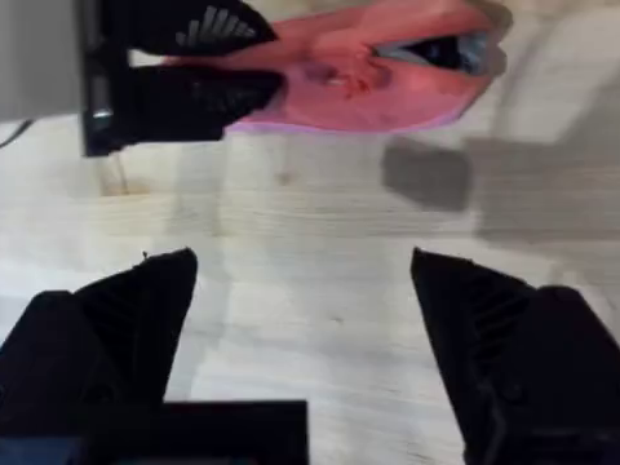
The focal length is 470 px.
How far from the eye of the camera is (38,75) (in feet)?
0.662

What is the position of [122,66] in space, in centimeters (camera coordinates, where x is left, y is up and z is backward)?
(9.2, 8.2, -22.9)

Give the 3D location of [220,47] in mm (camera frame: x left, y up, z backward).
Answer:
(52, 108, -273)

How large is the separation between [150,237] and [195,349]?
5.19 inches

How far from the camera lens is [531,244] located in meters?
0.319

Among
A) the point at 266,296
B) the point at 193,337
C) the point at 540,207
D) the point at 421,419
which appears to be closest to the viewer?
the point at 540,207

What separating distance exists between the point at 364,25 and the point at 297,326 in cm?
27.4

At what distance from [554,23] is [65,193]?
51.3cm

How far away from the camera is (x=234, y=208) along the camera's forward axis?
433mm

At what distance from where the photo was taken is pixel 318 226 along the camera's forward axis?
1.294ft

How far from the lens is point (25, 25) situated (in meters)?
0.193

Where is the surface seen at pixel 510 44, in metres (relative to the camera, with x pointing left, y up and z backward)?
(-0.123, 0.116, -0.291)

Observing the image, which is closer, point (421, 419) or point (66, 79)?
point (66, 79)

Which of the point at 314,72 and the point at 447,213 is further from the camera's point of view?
the point at 447,213

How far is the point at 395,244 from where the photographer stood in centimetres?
36.6

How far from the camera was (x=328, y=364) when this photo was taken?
433mm

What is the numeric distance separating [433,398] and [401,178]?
0.184m

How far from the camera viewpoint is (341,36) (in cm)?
25.1

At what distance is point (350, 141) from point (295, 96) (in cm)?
6.6

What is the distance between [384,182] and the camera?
35.5 centimetres

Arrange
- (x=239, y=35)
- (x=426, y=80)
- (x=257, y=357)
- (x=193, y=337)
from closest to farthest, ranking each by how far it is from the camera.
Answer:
(x=426, y=80)
(x=239, y=35)
(x=257, y=357)
(x=193, y=337)

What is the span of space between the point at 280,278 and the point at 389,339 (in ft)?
0.358

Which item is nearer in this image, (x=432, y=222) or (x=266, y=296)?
(x=432, y=222)
